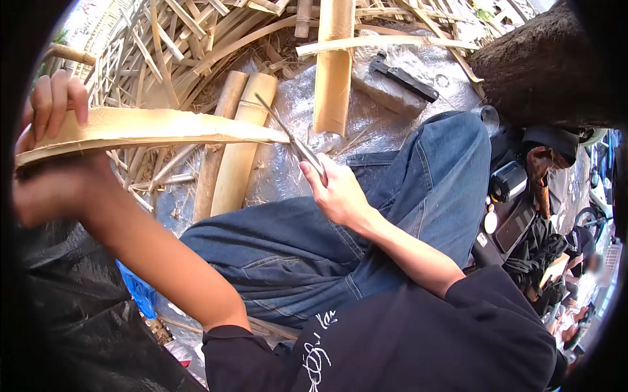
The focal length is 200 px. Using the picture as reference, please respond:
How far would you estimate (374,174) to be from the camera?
46.8 centimetres

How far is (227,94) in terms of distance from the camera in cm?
41.9

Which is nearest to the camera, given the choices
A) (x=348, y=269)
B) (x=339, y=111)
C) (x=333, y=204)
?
(x=333, y=204)

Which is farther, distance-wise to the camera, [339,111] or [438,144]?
[339,111]

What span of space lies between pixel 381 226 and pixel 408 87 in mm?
295

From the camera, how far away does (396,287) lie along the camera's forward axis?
1.102ft

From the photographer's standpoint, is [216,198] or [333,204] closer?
[333,204]

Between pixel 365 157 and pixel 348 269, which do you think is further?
pixel 365 157

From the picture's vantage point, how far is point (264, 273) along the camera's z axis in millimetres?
309

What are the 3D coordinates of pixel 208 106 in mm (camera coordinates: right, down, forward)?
(-372, -283, 542)

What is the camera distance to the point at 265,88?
42.3 cm

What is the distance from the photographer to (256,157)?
20.00 inches

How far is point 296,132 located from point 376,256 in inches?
13.88

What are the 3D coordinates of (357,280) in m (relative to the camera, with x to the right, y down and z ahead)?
(0.070, 0.169, 0.357)

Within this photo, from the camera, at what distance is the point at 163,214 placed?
58.4 centimetres

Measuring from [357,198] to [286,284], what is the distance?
0.648ft

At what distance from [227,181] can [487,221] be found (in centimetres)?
68.2

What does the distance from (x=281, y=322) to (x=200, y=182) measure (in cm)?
40.2

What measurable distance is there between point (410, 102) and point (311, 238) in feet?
1.18

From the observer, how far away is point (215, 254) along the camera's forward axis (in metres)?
0.30

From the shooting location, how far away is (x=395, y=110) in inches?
16.92

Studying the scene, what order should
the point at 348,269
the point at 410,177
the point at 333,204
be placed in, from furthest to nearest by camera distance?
the point at 348,269, the point at 410,177, the point at 333,204

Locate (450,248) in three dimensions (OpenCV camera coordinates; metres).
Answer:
(0.262, 0.113, 0.335)
